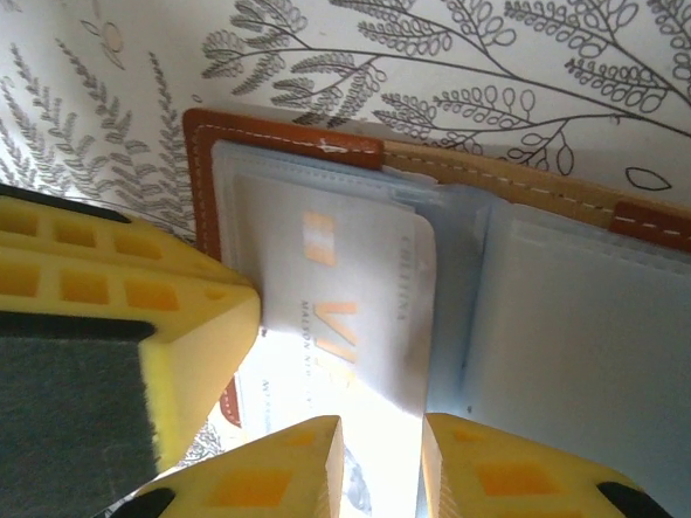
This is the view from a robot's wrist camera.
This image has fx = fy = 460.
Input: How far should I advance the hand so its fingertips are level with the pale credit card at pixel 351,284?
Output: About 1.6cm
